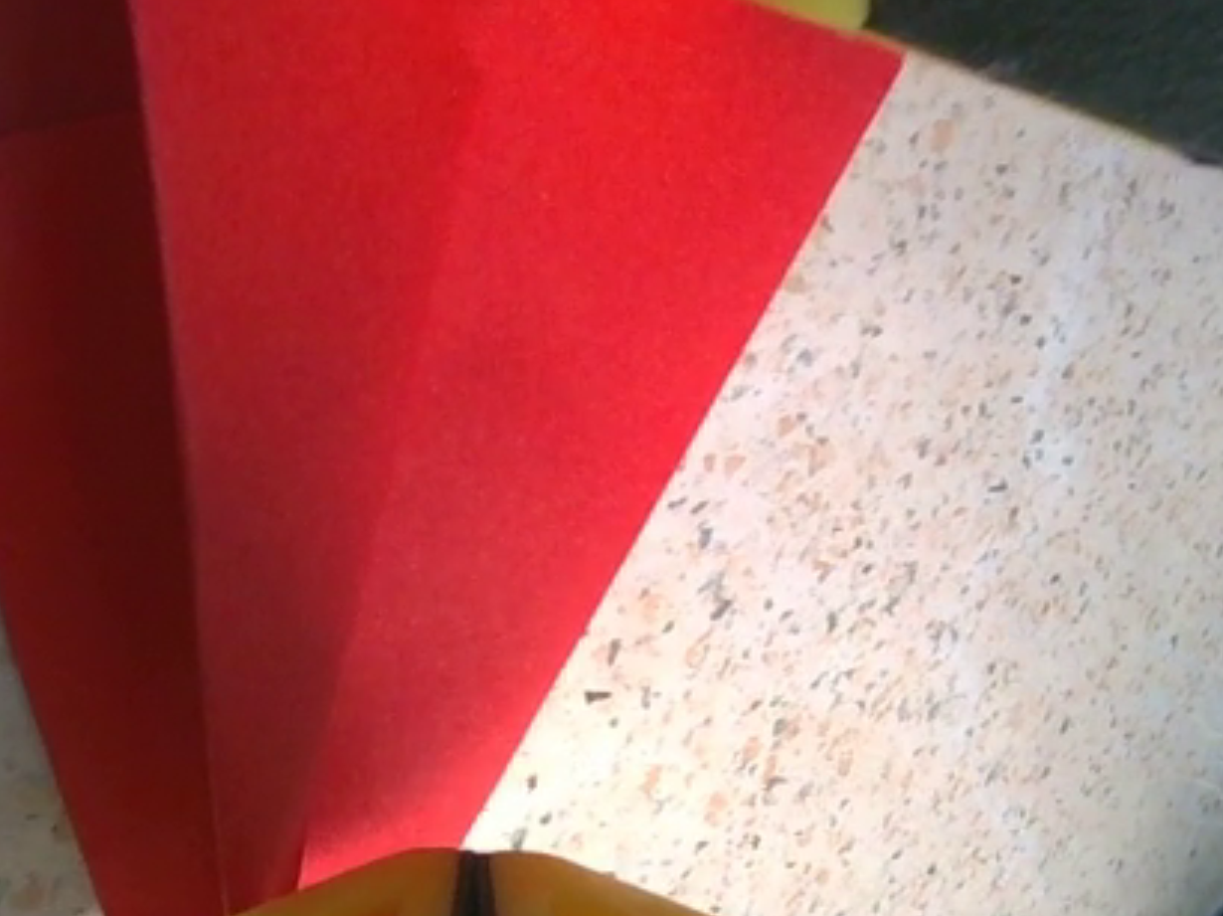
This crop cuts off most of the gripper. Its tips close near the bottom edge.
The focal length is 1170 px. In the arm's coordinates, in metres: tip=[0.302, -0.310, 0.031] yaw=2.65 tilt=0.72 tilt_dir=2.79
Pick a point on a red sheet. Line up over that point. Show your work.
Red sheet: at (401, 359)
Going straight down, the gripper lands at: (361, 807)
Gap right in the picture ≈ 0.007 m
Gap up in the picture ≈ 0.040 m
Picture right, in the arm's axes = (cos(yaw), sin(yaw)) = (cos(2.65), sin(2.65)) = (-0.882, 0.472)
Picture up, in the arm's axes = (-sin(yaw), cos(yaw)) = (-0.472, -0.882)
Move = gap right * picture right + gap up * picture up = 0.007 * (-0.882, 0.472) + 0.040 * (-0.472, -0.882) = (-0.025, -0.032) m
New position = tip + move = (0.302, -0.310) + (-0.025, -0.032) = (0.277, -0.342) m
Distance to move = sqrt((-0.025)^2 + (-0.032)^2) = 0.041 m
Lined up before the move (within 0.02 m)? 0.041 >= 0.02, so no
